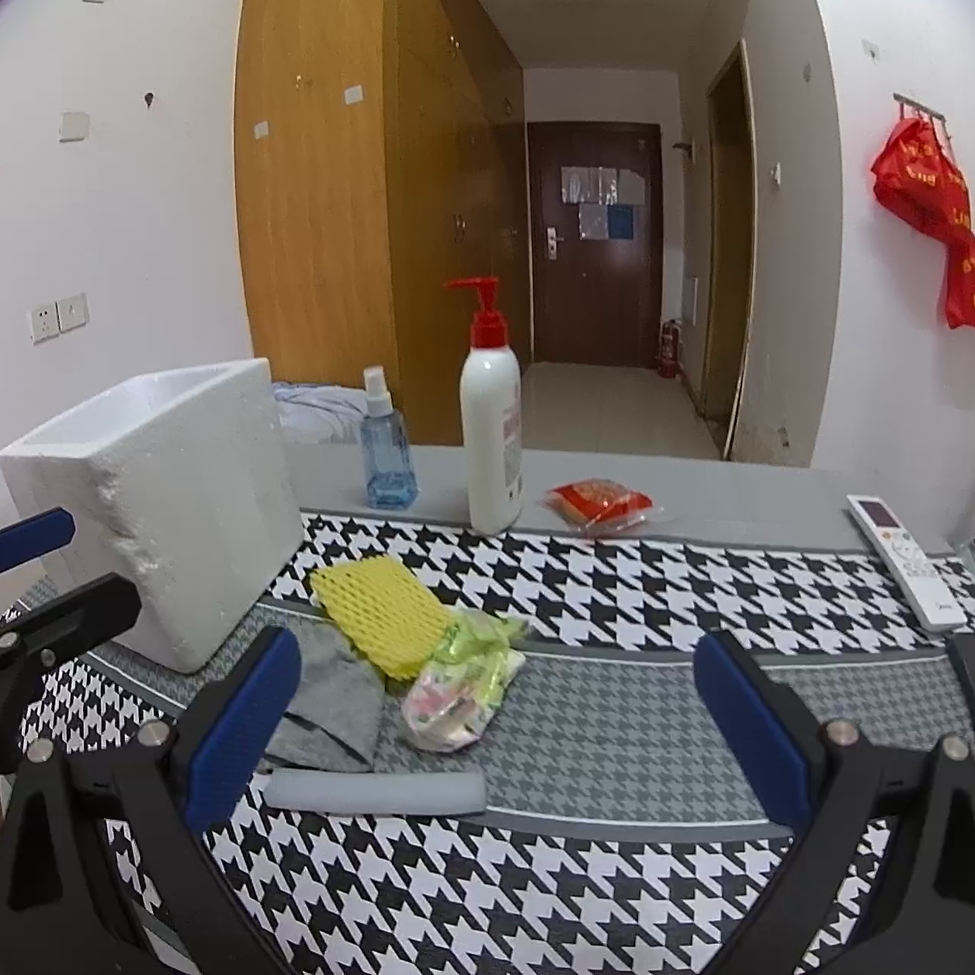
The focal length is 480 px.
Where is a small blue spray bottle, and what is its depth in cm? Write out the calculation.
Position in the image: (385, 440)
Edge pixels: (378, 365), (393, 508)
Size in the image = sqrt((393 - 378)^2 + (508 - 365)^2) = 144 px
Real size: about 13.0 cm
Depth = focal length * real size / size in the image = 480 * 13.0 / 144 = 43.3 cm
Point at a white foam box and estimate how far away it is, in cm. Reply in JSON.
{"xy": [169, 468], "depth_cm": 22.7}
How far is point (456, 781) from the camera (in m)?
0.19
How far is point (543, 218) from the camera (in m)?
3.27
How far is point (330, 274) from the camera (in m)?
1.33
